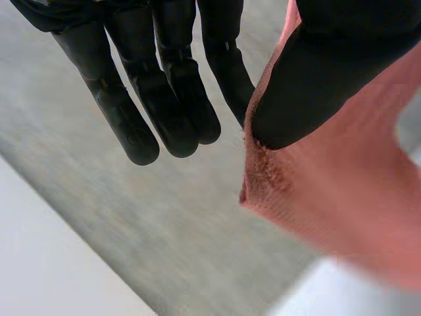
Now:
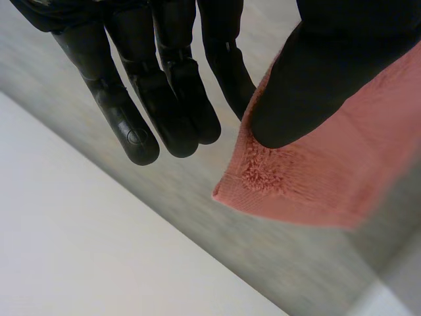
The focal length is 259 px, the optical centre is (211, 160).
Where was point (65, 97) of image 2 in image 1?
out of view
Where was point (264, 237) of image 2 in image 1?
[177, 266]
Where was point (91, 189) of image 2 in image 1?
[4, 195]
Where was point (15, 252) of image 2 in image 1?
out of view
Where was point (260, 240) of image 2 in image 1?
[173, 268]
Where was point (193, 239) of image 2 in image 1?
[106, 260]
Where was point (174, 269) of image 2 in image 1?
[79, 290]
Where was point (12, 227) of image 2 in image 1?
out of view
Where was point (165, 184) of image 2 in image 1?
[88, 200]
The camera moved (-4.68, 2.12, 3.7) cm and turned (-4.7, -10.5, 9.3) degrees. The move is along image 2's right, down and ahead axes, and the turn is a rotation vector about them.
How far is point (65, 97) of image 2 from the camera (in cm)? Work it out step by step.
Same point in image 1: out of view, so can't triangulate
Depth by eye ≈ 61.1 cm
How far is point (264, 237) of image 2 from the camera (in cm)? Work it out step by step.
Same point in image 1: (177, 266)
Lens distortion: small
Corrected for the turn = (177, 266) rotated by (4.7, 10.5, -9.3) degrees = (240, 242)
Shift in x = 240 - 264 = -24 px
Pixels from centre = 240 - 211 = 29 px
Depth = (focal length * move right - pixels from centre * move ahead) / shift = (259 * (-4.68) - 29 * 3.7) / (-24) = (-1212.12 - 107.3) / (-24) = -1319.42 / (-24) = 55.0 cm
